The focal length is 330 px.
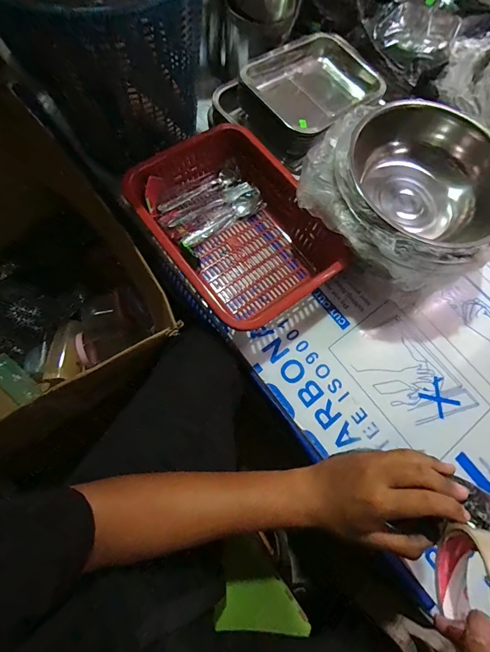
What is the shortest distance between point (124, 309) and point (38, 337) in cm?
23.9

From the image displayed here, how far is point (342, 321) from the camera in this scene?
578 millimetres

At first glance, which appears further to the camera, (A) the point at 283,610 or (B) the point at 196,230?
(B) the point at 196,230

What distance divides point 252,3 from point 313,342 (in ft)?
2.166

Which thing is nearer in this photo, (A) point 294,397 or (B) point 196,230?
(A) point 294,397

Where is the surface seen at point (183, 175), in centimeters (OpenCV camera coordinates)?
(-11.4, -28.1, 61.0)

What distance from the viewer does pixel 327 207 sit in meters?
0.495

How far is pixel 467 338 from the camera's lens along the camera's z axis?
22.96 inches

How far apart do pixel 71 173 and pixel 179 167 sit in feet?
0.865

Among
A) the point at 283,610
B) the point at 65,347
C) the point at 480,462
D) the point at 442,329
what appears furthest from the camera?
the point at 65,347

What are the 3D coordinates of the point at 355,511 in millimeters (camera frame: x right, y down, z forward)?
(101, 171, 303)

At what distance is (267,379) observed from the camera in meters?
0.542

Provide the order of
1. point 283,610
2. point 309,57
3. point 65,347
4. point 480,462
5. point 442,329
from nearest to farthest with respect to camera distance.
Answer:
point 283,610, point 480,462, point 442,329, point 309,57, point 65,347

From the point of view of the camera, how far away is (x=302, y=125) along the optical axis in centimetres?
59.7

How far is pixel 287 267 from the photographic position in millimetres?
603

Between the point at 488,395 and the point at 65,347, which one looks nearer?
the point at 488,395

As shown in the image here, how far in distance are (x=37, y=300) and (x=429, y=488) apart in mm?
1007

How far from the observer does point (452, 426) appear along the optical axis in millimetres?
535

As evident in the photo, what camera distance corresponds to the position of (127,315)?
1004 mm

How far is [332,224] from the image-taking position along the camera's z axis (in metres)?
0.492

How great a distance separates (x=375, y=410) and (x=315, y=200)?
0.350 meters

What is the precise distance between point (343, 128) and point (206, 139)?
23.9 cm

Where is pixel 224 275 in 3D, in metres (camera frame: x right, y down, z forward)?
(-0.037, -0.092, 0.598)
